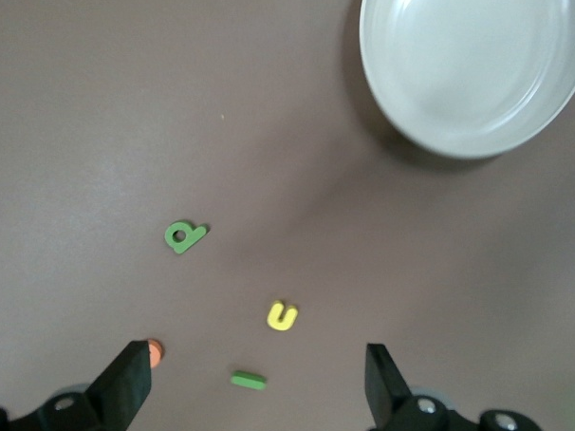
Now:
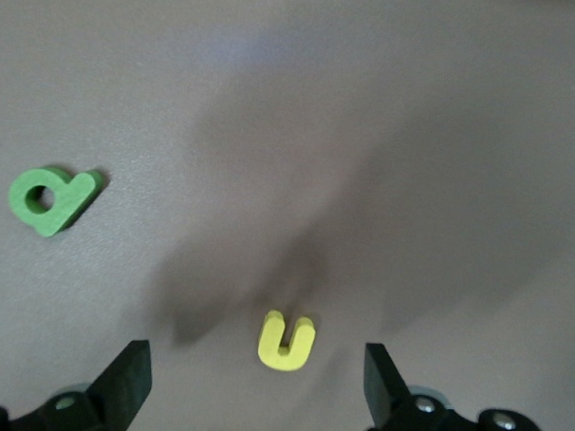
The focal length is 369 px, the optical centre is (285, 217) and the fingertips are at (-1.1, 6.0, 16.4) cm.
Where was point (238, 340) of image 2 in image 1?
[258, 313]
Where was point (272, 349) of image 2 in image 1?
[274, 318]
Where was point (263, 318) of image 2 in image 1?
[272, 303]
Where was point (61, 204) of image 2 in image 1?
[188, 239]
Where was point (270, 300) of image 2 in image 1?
[277, 295]
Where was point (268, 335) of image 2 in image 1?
[273, 311]
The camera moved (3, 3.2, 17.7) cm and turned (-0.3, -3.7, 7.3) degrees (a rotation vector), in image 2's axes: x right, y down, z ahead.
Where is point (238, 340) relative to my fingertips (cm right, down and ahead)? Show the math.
In image 1: (258, 313)
Lens distortion: small
Corrected for the turn = (258, 313) rotated by (0.3, 3.7, -7.3) degrees = (294, 312)
Parallax in x = 294 - 238 = 56 px
Pixels from centre = 294 - 285 = 9 px
Depth = (focal length * move right - pixels from centre * move ahead) / parallax = (369 * 3 - 9 * 17.7) / 56 = (1107 - 159.3) / 56 = 947.7 / 56 = 16.9 cm
Right of the camera = (x - centre x) * depth / focal length = (238 - 285) * 16.9 / 369 = -2.2 cm
Down from the camera = (y - centre y) * depth / focal length = (340 - 217) * 16.9 / 369 = 5.6 cm
Offset = (right, down, depth) - fingertips = (-2.2, 5.6, 16.9) - (-1.1, 6.0, 16.4) = (-1.1, -0.4, 0.5) cm
Between the fingers? maybe
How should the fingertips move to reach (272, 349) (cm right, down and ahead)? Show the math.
In image 1: (274, 318)
Lens distortion: small
Corrected for the turn = (274, 318) rotated by (0.3, 3.7, -7.3) degrees = (311, 315)
Parallax in x = 311 - 272 = 39 px
Pixels from centre = 311 - 285 = 26 px
Depth = (focal length * move right - pixels from centre * move ahead) / parallax = (369 * 3 - 26 * 17.7) / 39 = (1107 - 460.2) / 39 = 646.8 / 39 = 16.6 cm
Right of the camera = (x - centre x) * depth / focal length = (272 - 285) * 16.6 / 369 = -0.6 cm
Down from the camera = (y - centre y) * depth / focal length = (349 - 217) * 16.6 / 369 = 5.9 cm
Offset = (right, down, depth) - fingertips = (-0.6, 5.9, 16.6) - (-1.1, 6.0, 16.4) = (0.5, -0.1, 0.2) cm
Between the fingers? yes
